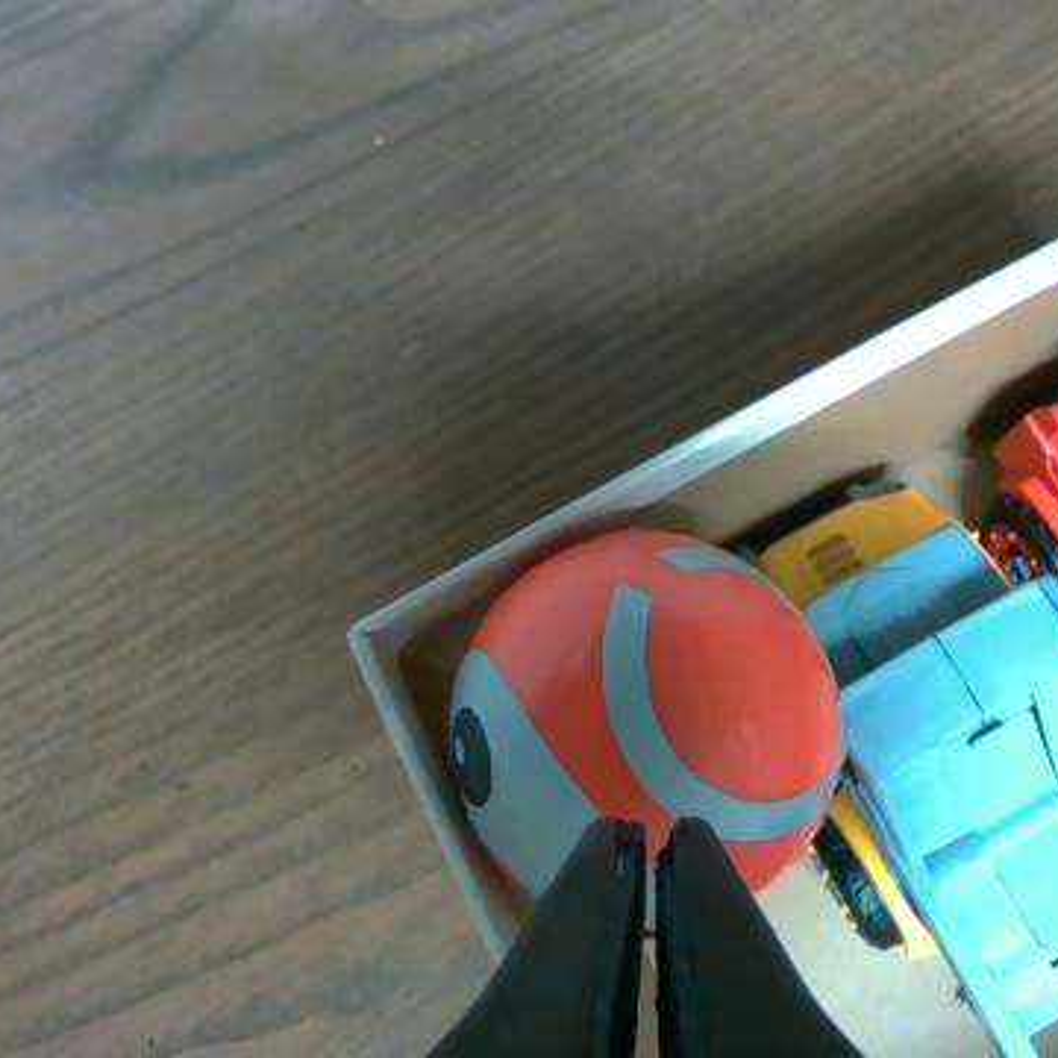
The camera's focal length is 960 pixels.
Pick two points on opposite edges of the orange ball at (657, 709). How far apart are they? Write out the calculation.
True span: about 5.2 cm
Edge pixels: (453, 712), (835, 707)
Apparent span = sqrt((835 - 453)^2 + (712 - 707)^2) = 382 px
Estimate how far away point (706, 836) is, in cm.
8.8
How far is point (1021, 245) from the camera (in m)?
0.26
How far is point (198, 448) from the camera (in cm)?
26.3
